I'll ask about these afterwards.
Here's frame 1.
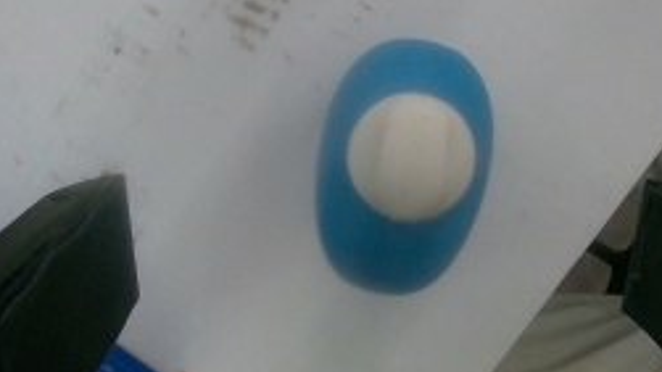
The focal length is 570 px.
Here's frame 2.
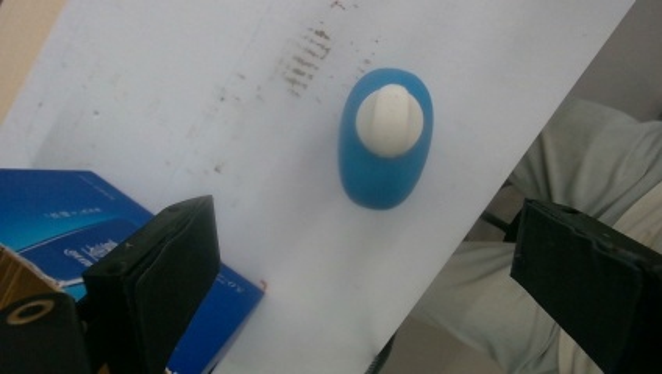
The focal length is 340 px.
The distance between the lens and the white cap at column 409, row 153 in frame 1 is 14.1 cm.
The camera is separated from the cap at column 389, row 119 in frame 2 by 15.8 cm.
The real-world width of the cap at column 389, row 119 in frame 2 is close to 3.1 cm.
